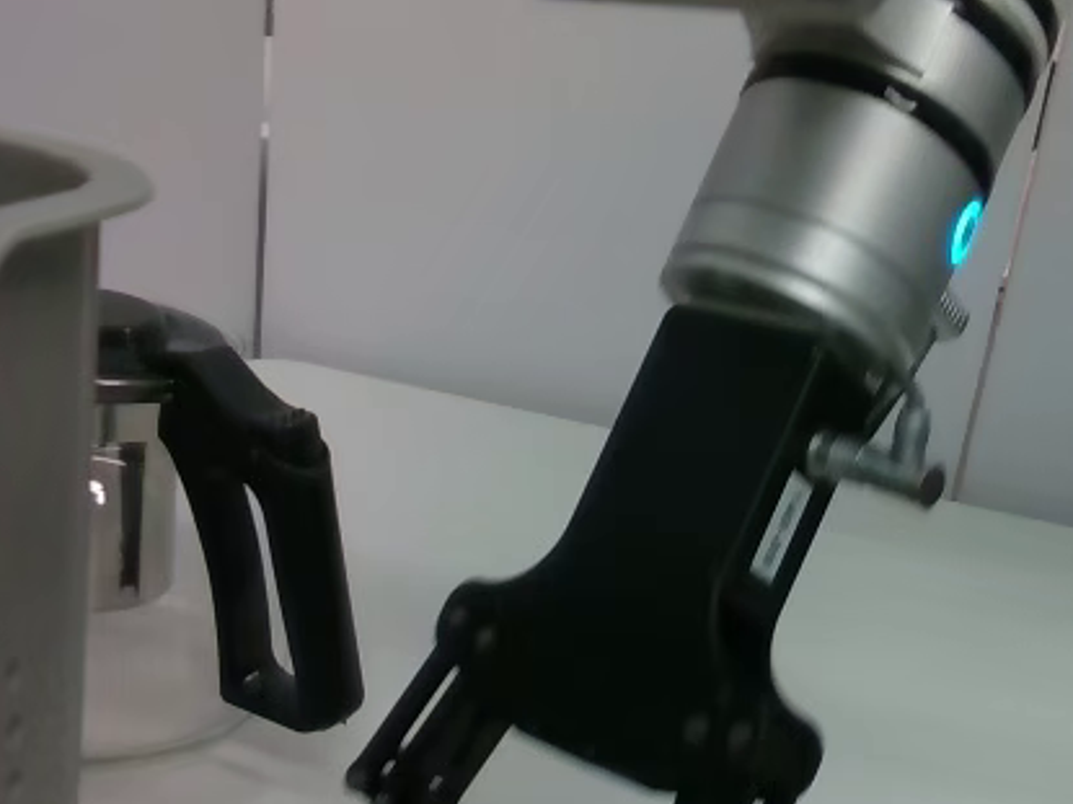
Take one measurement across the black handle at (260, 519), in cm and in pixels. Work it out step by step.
True span ≈ 12.0 cm
Edge pixels: (207, 324), (318, 731)
Span in pixels = sqrt((318 - 207)^2 + (731 - 324)^2) = 422 px
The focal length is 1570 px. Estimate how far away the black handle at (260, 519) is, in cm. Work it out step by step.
Distance from the camera = focal length * true span / span in pixels = 1570 * 12.0 / 422 = 44.6 cm
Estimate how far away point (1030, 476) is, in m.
0.843
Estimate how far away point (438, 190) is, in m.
0.829
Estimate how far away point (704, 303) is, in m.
0.324
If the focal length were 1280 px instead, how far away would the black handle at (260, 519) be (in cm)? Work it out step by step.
Distance from the camera = focal length * true span / span in pixels = 1280 * 12.0 / 422 = 36.4 cm
